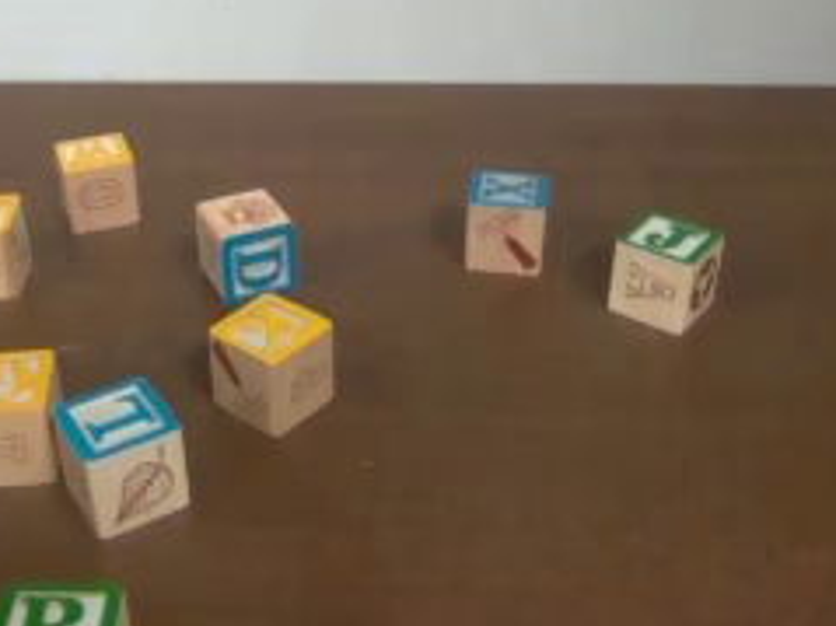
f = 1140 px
Question: Suppose the image is mirrored across its vertical midline. Is the yellow-faced cube at 267,340 then left or right of centre? Format: JSON
Answer: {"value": "right"}

Question: In normalised coordinates running from -1 at the right edge to +1 at the left edge, is the yellow-faced cube at 267,340's horizontal coordinate positive or negative? Format: JSON
Answer: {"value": "positive"}

